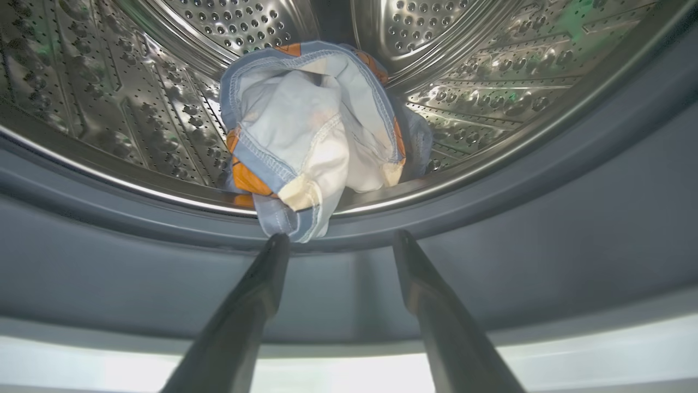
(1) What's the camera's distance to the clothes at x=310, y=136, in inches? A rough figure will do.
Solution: 6 inches.
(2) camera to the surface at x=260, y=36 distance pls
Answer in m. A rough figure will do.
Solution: 0.35 meters.
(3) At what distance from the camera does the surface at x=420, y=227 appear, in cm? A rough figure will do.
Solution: 14 centimeters.
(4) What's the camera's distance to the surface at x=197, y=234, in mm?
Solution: 159 millimeters.
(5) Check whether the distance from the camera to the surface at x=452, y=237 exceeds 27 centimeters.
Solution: Nope.
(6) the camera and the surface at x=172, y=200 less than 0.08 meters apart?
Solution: Nope.
